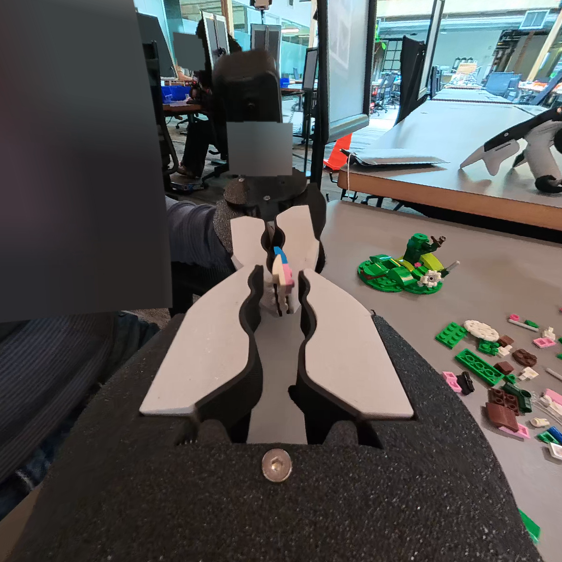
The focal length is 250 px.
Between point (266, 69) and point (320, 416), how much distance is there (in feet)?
0.646

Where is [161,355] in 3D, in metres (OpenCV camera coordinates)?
(-0.036, 0.023, 0.076)

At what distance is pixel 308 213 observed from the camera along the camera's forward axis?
0.645 ft

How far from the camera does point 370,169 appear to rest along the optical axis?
0.497 m

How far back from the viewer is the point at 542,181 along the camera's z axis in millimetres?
418

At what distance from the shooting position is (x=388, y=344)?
81mm

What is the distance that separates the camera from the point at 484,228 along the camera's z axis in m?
0.427

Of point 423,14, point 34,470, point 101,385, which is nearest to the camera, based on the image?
point 34,470

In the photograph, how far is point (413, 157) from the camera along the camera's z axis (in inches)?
20.26

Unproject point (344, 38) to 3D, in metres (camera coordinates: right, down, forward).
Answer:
(0.094, -0.353, 0.386)

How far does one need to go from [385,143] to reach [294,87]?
3.820m

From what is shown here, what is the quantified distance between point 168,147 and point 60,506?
79.99 inches

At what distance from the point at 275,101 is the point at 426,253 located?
0.240 metres

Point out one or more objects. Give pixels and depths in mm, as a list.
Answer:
- part-built green lily-pad model [399, 275]: 295 mm

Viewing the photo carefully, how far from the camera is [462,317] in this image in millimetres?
266

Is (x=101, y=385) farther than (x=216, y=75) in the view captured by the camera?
Yes

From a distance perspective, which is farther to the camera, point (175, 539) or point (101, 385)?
point (101, 385)

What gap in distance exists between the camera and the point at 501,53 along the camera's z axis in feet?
15.335
